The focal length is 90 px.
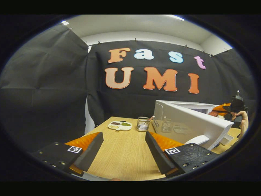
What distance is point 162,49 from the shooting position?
0.862 metres

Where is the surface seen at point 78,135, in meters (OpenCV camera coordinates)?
(-0.607, 0.504, 0.812)

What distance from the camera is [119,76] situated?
924mm

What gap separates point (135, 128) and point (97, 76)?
84.6cm

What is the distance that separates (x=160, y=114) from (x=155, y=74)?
21.04 inches

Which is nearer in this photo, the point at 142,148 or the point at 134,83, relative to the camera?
the point at 142,148

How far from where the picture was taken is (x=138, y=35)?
1.032 m

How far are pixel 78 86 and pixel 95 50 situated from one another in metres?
0.648

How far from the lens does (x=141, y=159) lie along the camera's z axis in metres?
0.256

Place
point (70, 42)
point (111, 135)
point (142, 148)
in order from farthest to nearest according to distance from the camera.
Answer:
point (70, 42) > point (111, 135) > point (142, 148)

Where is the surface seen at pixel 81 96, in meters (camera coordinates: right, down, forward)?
(-0.576, -0.019, 0.907)

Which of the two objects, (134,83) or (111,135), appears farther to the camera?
(134,83)

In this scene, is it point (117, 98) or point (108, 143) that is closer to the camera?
point (108, 143)

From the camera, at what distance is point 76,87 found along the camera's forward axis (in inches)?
32.42

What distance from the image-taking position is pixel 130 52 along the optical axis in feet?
3.028

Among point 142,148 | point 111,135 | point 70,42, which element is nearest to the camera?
point 142,148

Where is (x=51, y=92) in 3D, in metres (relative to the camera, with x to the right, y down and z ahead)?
(-0.646, -0.060, 0.491)

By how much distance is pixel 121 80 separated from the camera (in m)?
0.920

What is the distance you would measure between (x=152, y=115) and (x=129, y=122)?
0.342 metres

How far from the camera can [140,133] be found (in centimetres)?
51.1

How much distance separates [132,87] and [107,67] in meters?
0.420

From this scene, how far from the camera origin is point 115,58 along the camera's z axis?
0.945 m

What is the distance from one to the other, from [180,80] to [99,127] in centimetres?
94.2
